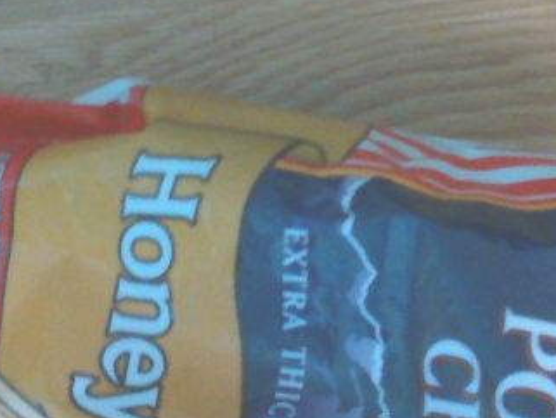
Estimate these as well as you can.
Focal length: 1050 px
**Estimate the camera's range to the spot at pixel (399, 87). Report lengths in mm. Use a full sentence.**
From where the picture was taken, the spot at pixel (399, 87) is about 225 mm away.

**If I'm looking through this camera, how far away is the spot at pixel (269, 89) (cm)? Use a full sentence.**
The estimated depth of the spot at pixel (269, 89) from the camera is 22.7 cm.

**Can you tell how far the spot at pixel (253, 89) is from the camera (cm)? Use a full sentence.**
The distance from the camera to the spot at pixel (253, 89) is 22.8 cm.

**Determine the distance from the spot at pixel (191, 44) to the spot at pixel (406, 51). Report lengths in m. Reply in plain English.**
Straight-line distance, the spot at pixel (191, 44) to the spot at pixel (406, 51): 0.047 m.

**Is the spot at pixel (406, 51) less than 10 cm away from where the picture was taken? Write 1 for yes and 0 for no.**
0

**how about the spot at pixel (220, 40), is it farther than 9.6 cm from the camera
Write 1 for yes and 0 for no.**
1

